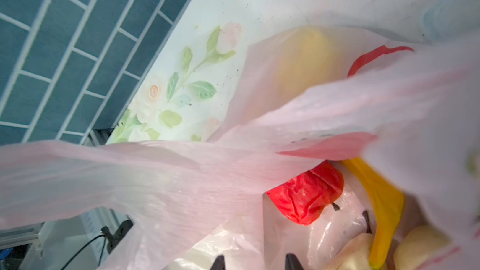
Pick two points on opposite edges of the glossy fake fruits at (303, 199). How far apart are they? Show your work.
True size ≈ 6.2 cm
Edge pixels: (280, 212), (343, 179)
Size in the image = √((343 − 280)² + (212 − 179)²) = 71 px
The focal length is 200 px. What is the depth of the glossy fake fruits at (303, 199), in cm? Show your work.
Distance from the camera = focal length × true size ÷ size in the image = 200 × 6.2 ÷ 71 = 17.5 cm
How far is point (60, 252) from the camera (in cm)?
42.7
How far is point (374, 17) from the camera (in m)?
0.21
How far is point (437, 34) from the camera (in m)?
0.19
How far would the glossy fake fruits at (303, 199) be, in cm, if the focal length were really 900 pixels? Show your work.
Distance from the camera = focal length × true size ÷ size in the image = 900 × 6.2 ÷ 71 = 78.6 cm
